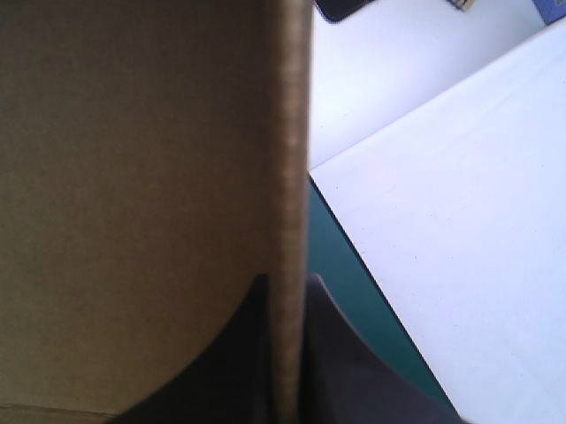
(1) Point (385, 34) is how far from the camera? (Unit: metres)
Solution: The camera is 0.343 m from point (385, 34).
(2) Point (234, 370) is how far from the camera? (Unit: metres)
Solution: The camera is 0.074 m from point (234, 370).
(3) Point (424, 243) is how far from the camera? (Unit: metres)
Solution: The camera is 0.354 m from point (424, 243).
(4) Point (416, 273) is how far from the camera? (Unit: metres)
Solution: The camera is 0.353 m from point (416, 273).
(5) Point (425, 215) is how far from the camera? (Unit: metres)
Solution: The camera is 0.354 m from point (425, 215).
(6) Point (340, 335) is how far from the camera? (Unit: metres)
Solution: The camera is 0.087 m from point (340, 335).
